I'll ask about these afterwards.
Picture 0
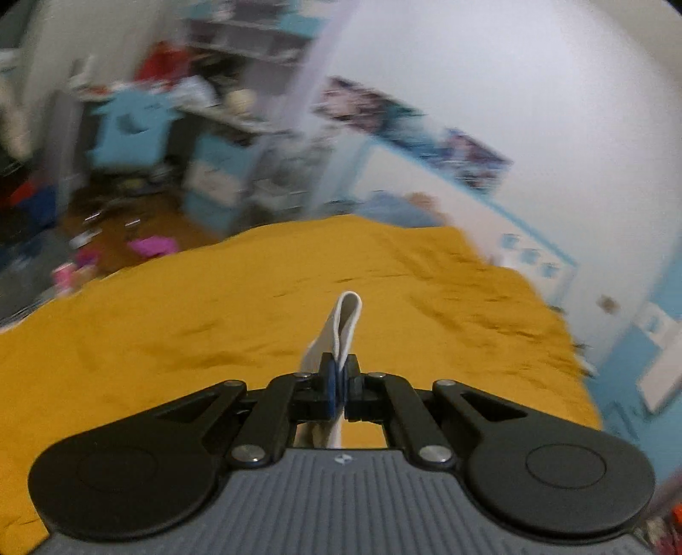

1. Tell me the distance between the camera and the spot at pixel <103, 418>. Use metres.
0.28 m
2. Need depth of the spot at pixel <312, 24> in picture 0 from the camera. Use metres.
1.51 m
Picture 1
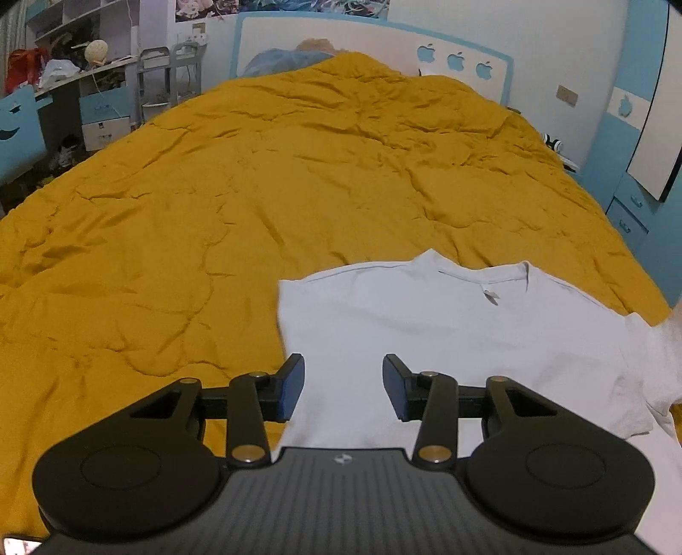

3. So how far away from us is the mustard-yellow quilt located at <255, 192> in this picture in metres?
0.52 m
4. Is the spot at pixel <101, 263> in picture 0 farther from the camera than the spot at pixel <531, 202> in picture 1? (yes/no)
Yes
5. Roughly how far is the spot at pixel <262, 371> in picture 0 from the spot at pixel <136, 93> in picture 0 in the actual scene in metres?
1.64 m
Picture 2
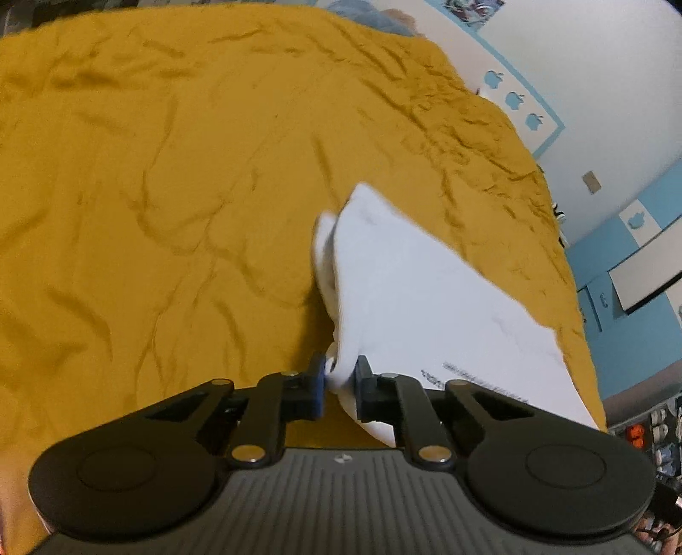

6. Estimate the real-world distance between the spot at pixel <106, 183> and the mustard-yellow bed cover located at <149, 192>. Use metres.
0.04 m
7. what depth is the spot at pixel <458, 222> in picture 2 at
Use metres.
0.57 m
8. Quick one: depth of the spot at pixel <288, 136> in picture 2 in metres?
0.41 m
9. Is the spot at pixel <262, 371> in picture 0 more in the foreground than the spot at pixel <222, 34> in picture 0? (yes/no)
Yes
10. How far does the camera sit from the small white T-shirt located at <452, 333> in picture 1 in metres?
0.32 m
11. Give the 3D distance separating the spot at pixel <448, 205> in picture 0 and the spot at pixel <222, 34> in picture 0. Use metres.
2.20 m
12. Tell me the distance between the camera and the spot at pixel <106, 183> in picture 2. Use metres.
0.21 m
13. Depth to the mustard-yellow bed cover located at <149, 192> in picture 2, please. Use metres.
0.24 m
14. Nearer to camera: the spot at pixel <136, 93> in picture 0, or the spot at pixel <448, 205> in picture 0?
The spot at pixel <136, 93> in picture 0
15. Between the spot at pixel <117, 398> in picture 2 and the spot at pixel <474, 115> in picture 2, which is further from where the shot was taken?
The spot at pixel <474, 115> in picture 2
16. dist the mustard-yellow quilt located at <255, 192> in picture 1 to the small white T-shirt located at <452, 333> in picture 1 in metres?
0.39 m
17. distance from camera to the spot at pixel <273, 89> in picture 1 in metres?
1.01 m
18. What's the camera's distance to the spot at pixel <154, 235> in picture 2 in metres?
0.22 m
